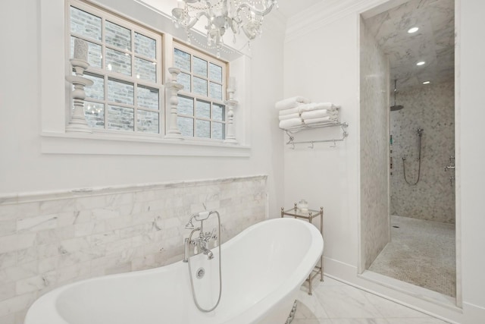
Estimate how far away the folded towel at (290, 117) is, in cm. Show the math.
Edges: (278, 118), (300, 114)
Real size ≈ 23.1 cm
Size in the image = √((300 - 278)² + (118 - 114)²) = 22 px
Focal length ≈ 210 px
Distance from the camera = focal length × real size / size in the image = 210 × 23.1 / 22 = 220.5 cm
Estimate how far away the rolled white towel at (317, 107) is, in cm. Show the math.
Edges: (301, 107), (338, 106)
Real size ≈ 36.1 cm
Size in the image = √((338 - 301)² + (107 - 106)²) = 37 px
Distance from the camera = focal length × real size / size in the image = 210 × 36.1 / 37 = 204.9 cm
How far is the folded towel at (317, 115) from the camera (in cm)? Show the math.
Edges: (300, 116), (337, 111)
Real size ≈ 35.4 cm
Size in the image = √((337 - 300)² + (116 - 111)²) = 37 px
Distance from the camera = focal length × real size / size in the image = 210 × 35.4 / 37 = 200.9 cm
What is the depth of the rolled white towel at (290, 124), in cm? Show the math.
Edges: (278, 125), (302, 121)
Real size ≈ 24.9 cm
Size in the image = √((302 - 278)² + (125 - 121)²) = 24 px
Distance from the camera = focal length × real size / size in the image = 210 × 24.9 / 24 = 217.9 cm
